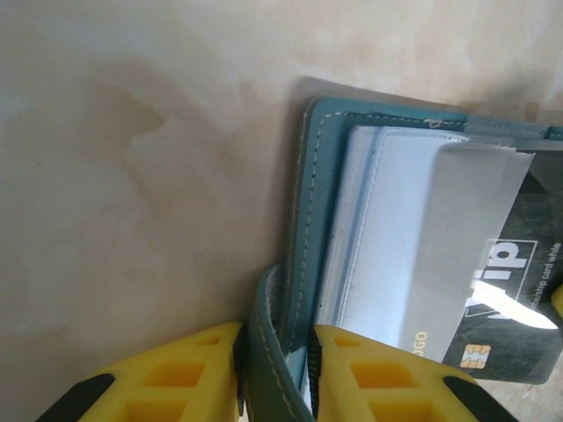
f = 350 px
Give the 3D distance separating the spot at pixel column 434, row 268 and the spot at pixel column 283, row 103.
About 74 mm, straight-line.
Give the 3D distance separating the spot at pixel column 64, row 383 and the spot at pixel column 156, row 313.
About 24 mm, straight-line.
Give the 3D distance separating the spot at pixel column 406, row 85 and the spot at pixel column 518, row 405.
About 274 mm, straight-line.
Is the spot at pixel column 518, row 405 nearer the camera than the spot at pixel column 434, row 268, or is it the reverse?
It looks like the spot at pixel column 434, row 268 is nearer.
